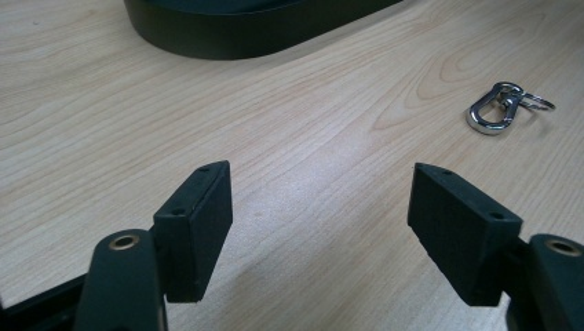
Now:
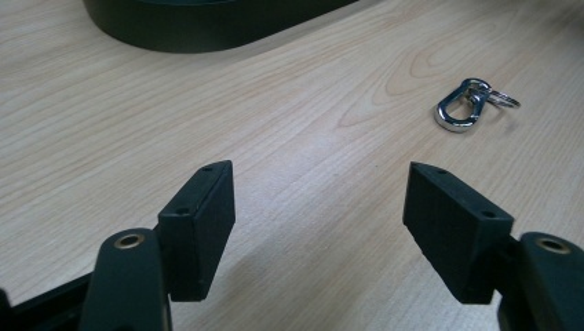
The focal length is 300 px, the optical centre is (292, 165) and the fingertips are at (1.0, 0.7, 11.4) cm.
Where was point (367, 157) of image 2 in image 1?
[402, 159]
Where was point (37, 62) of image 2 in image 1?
[89, 70]
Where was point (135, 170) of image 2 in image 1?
[183, 169]
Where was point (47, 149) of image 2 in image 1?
[103, 150]
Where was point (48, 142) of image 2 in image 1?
[104, 143]
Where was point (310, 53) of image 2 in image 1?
[342, 59]
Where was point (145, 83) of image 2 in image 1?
[187, 88]
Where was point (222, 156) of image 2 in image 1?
[265, 156]
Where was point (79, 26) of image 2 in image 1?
[125, 36]
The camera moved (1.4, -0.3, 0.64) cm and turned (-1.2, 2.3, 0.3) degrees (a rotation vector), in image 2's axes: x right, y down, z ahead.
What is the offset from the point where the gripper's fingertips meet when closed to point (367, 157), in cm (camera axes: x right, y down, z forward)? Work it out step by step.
Match in image 1: (402, 159)
Lens distortion: small
With the camera's turn undone = (402, 159) rotated by (1.2, -2.3, -0.3) degrees = (389, 152)
Parallax in x = 389 - 367 = 22 px
Pixels from centre = 389 - 292 = 97 px
Depth = (focal length * move right - pixels from centre * move ahead) / parallax = (300 * 1.4 - 97 * 0.64) / 22 = (420 - 62.08) / 22 = 357.92 / 22 = 16.3 cm
Right of the camera = (x - centre x) * depth / focal length = (367 - 292) * 16.3 / 300 = 4.1 cm
Down from the camera = (y - centre y) * depth / focal length = (157 - 165) * 16.3 / 300 = -0.4 cm
Offset = (right, down, depth) - fingertips = (4.1, -0.4, 16.3) - (1.0, 0.7, 11.4) = (3.1, -1.1, 4.9) cm
Between the fingers? no
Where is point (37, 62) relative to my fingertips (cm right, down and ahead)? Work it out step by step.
Match in image 1: (89, 70)
Lens distortion: small
With the camera's turn undone = (89, 70) rotated by (1.2, -2.3, -0.3) degrees = (69, 61)
Parallax in x = 69 - 37 = 32 px
Pixels from centre = 69 - 292 = -223 px
Depth = (focal length * move right - pixels from centre * move ahead) / parallax = (300 * 1.4 - (-223) * 0.64) / 32 = (420 - (-142.72)) / 32 = 562.72 / 32 = 17.6 cm
Right of the camera ≈ -15.1 cm
Down from the camera ≈ -6.1 cm
Offset = (right, down, depth) - fingertips = (-15.1, -6.1, 17.6) - (1.0, 0.7, 11.4) = (-16.1, -6.8, 6.2) cm
Between the fingers? no
